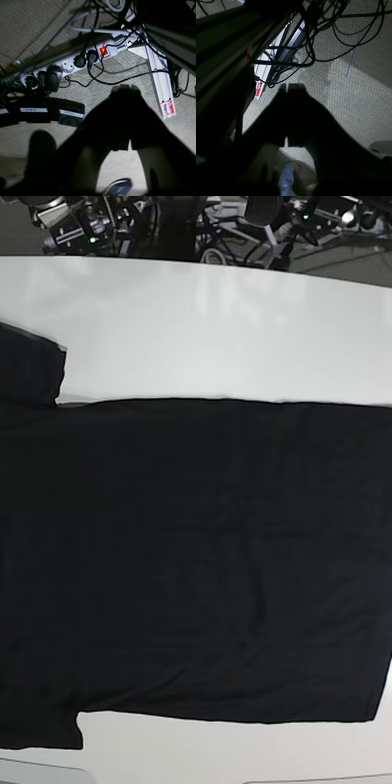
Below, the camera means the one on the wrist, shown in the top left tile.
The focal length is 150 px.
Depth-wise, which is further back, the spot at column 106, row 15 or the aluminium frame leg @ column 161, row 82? the aluminium frame leg @ column 161, row 82
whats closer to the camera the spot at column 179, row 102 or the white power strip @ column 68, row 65 the white power strip @ column 68, row 65
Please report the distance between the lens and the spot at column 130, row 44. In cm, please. approx. 46.9cm
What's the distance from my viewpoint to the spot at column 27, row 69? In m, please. approx. 0.519m
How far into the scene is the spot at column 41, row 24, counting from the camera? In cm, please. approx. 48.5cm
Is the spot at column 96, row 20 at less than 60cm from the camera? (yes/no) yes
